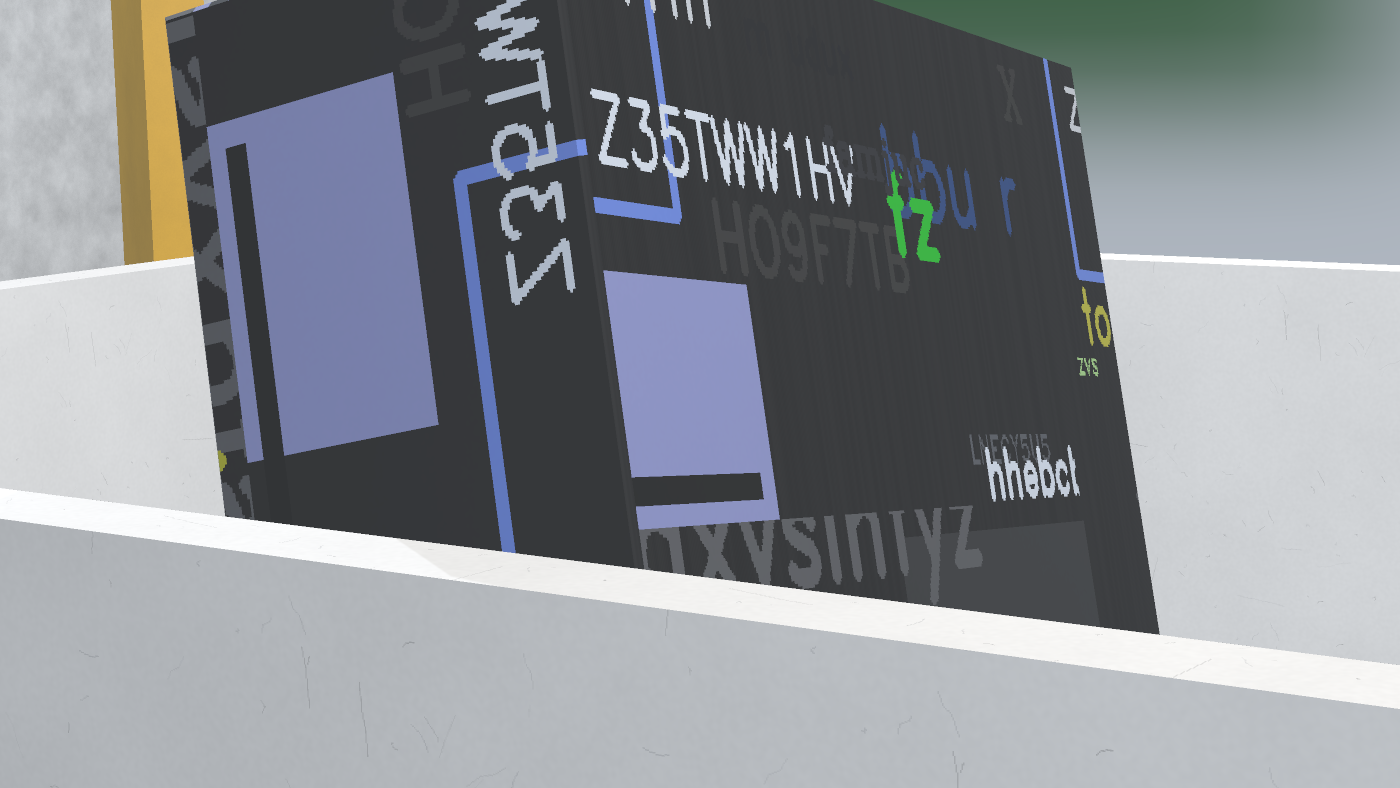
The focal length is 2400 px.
the surface at (x=1119, y=297) vs the surface at (x=367, y=379) nearer = the surface at (x=367, y=379)
farther item, the surface at (x=377, y=571) vs the box at (x=664, y=293) = the box at (x=664, y=293)
the surface at (x=1313, y=645) depth beyond the surface at (x=245, y=123) = 0.17 m
closest between the surface at (x=1197, y=622) and the surface at (x=1264, y=733) = the surface at (x=1264, y=733)
the surface at (x=1313, y=645) / the box at (x=664, y=293) distance = 0.23 m
point-to-point distance the surface at (x=245, y=123)–the surface at (x=367, y=379) = 0.04 m
straight-line distance the surface at (x=1119, y=297) to the surface at (x=1264, y=733) = 0.32 m
